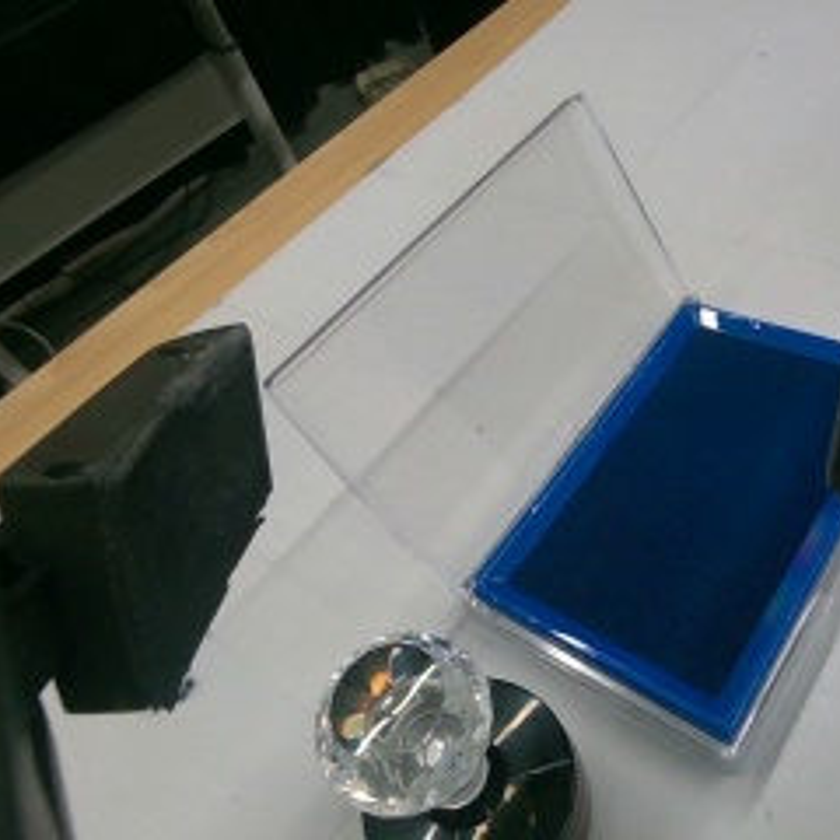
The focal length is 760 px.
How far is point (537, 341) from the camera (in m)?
0.249
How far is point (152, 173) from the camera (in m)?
1.672
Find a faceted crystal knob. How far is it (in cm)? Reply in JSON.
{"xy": [404, 705], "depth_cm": 14.1}
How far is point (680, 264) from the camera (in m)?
0.315
